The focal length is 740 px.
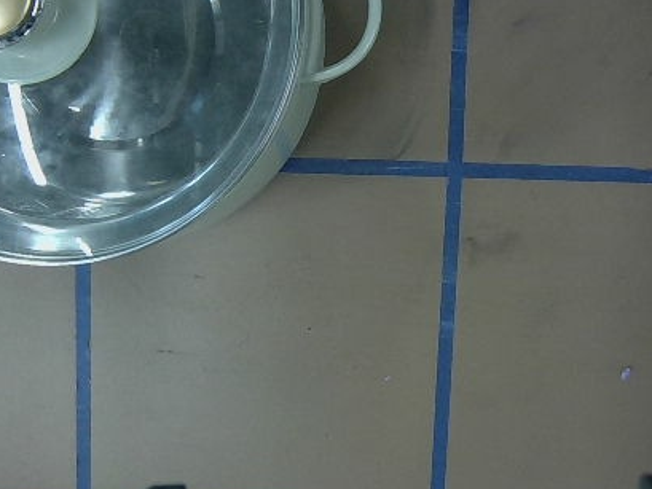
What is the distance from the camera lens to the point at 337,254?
0.487 m

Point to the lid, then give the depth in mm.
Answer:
(141, 144), 391 mm

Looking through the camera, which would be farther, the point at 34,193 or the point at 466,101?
the point at 466,101

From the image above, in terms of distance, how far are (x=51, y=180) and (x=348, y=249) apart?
18.9 cm

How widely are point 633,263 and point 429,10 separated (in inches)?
8.37

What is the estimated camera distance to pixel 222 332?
50.0cm

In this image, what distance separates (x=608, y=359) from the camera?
488mm

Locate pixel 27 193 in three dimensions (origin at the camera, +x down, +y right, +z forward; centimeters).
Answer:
(-2.6, -15.2, 38.2)

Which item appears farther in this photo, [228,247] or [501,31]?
[228,247]

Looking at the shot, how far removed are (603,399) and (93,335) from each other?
346 mm

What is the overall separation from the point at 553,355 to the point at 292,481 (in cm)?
19.8

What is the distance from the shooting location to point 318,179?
0.480m

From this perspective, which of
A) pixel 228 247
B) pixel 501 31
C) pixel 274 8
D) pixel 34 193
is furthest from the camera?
pixel 228 247

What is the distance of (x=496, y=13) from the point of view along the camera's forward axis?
0.459 meters

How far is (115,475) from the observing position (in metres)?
0.519

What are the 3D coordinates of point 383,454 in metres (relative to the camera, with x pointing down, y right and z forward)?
(0.143, 0.039, 0.507)

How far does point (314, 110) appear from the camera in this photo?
0.474m

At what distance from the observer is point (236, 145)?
1.168 ft
